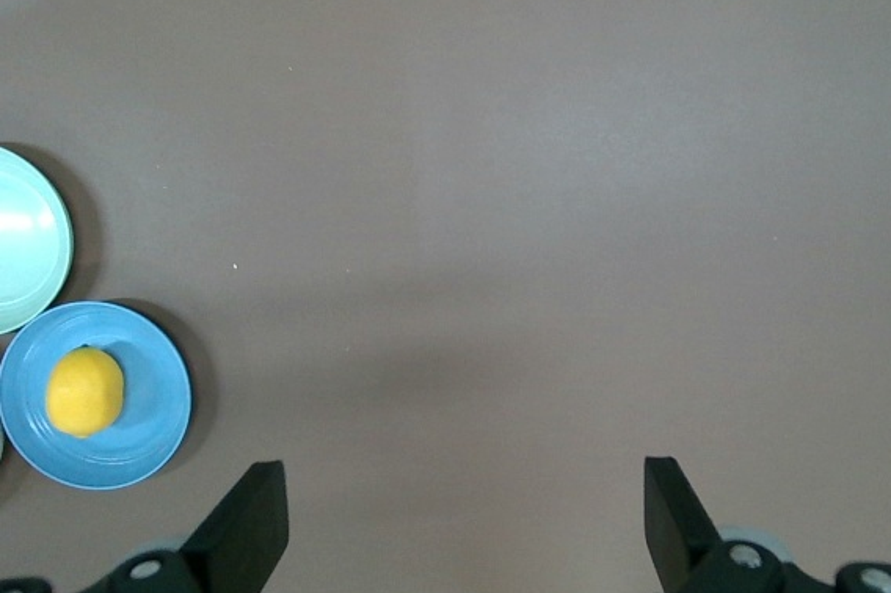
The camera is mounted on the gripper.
the lemon actual length: 87 mm
d(the blue plate at x=127, y=451, the lemon at x=85, y=380): 103 mm
the blue plate at x=127, y=451 depth estimate: 635 mm
